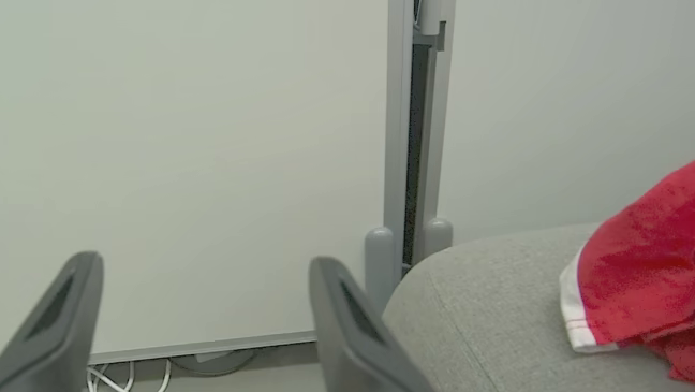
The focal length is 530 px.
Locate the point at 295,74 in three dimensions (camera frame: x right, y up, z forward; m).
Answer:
(-0.064, 0.146, 0.654)

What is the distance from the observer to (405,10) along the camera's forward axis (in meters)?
0.663

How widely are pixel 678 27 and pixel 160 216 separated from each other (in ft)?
2.231

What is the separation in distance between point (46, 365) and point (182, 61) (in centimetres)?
59.5

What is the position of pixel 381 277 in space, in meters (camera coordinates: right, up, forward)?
(0.046, -0.118, 0.788)

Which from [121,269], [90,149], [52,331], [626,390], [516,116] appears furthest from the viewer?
[516,116]

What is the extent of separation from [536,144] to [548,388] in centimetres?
50.0

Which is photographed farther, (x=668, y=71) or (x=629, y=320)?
(x=668, y=71)

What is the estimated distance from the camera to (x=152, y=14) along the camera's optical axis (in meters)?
0.585

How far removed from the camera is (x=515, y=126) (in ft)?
2.487

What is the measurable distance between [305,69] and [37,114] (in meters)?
0.332

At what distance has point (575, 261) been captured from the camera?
1.178ft

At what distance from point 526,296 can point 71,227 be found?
54.6 centimetres

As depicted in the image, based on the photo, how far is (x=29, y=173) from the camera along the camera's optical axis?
23.91 inches

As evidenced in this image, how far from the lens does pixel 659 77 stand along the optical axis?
777 mm

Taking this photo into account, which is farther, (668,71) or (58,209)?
(668,71)

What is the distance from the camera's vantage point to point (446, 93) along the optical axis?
0.719 m

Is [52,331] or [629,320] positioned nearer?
[52,331]

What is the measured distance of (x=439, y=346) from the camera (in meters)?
0.401

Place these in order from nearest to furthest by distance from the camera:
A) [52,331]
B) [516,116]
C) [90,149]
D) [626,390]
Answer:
[52,331], [626,390], [90,149], [516,116]

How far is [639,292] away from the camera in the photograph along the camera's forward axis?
334 millimetres

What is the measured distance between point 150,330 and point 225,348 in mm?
120

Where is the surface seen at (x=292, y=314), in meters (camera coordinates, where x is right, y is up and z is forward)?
(-0.081, -0.175, 0.781)
